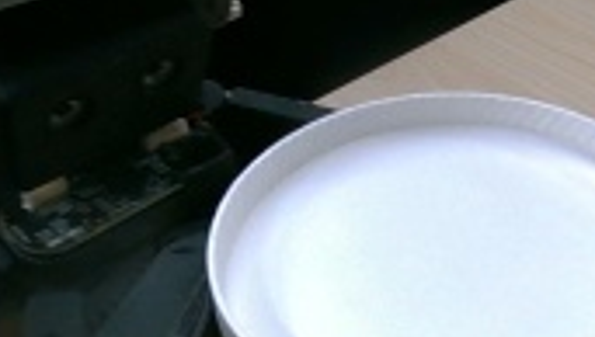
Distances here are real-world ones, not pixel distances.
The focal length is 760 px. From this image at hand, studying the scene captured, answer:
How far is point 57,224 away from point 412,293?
97mm

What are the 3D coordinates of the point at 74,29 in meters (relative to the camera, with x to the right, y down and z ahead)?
(-0.038, -0.024, 0.138)

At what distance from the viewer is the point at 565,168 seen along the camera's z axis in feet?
0.255

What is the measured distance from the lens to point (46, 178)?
15.1 centimetres

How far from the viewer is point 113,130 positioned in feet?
0.504

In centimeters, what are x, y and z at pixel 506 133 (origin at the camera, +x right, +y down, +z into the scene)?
(2.3, -0.4, 8.2)

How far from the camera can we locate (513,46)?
464 mm

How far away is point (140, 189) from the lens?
15.5 centimetres

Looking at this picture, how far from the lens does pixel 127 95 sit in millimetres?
149

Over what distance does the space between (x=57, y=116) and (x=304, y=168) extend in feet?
0.236

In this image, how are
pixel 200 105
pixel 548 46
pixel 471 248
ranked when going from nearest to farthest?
pixel 471 248
pixel 200 105
pixel 548 46

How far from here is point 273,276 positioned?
0.072 meters

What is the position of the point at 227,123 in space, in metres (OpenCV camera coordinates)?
(-0.015, -0.010, 0.176)

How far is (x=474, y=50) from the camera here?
476 mm

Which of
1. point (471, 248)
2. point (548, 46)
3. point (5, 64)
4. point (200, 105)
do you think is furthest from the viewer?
point (548, 46)

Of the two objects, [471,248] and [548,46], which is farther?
[548,46]

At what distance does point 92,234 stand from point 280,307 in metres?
0.085

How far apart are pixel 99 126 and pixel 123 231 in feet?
0.067

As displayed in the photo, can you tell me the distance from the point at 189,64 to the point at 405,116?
7.9 cm

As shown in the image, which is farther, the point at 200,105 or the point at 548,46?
the point at 548,46

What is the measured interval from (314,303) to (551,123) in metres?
0.033

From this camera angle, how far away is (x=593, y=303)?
0.215 ft
